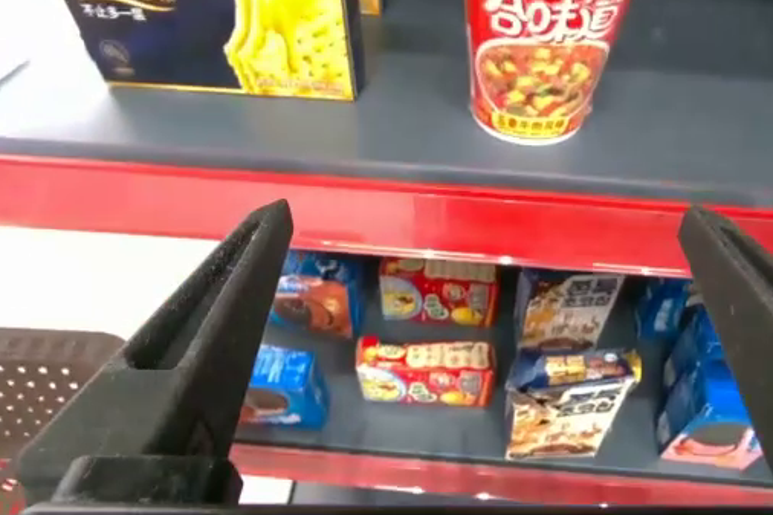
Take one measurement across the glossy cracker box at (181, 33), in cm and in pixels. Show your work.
True size ≈ 15.8 cm
Edge pixels: (81, 33), (359, 33)
Size in pixels = 359 − 81 = 278 px
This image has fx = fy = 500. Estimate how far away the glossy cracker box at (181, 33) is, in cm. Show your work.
Distance from the camera = focal length × true size / size in pixels = 500 × 15.8 / 278 = 28.4 cm
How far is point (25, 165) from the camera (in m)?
0.261
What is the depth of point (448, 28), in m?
0.362
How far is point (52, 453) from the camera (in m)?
0.065
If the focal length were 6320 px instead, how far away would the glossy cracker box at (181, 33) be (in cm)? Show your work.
Distance from the camera = focal length × true size / size in pixels = 6320 × 15.8 / 278 = 359.2 cm
